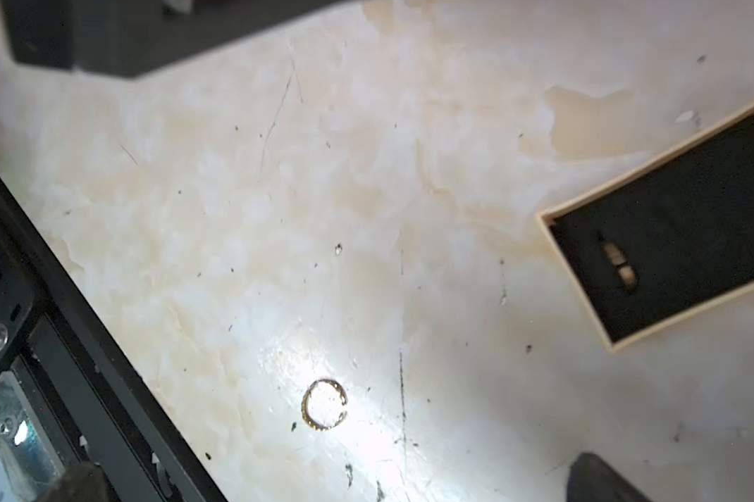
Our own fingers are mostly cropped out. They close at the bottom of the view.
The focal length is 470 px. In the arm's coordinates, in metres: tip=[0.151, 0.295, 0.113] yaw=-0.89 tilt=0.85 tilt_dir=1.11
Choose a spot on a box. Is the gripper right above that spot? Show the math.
Box: pixel (745, 206)
Spot straight below the gripper: (451, 431)
Error right in the picture: about 0.100 m
Error up in the picture: about 0.070 m
Picture right, in the arm's axes = (cos(yaw), sin(yaw)) = (cos(-0.89), sin(-0.89)) = (0.629, -0.777)
Picture up, in the arm's axes = (-sin(yaw), cos(yaw)) = (0.777, 0.629)
Move = error right * picture right + error up * picture up = 0.100 * (0.629, -0.777) + 0.070 * (0.777, 0.629) = (0.117, -0.034) m
Target = tip + move = (0.151, 0.295) + (0.117, -0.034) = (0.268, 0.261) m
Distance to move = sqrt(0.117^2 + (-0.034)^2) = 0.122 m
Lined up (within 0.02 m)? 0.122 >= 0.02, so no
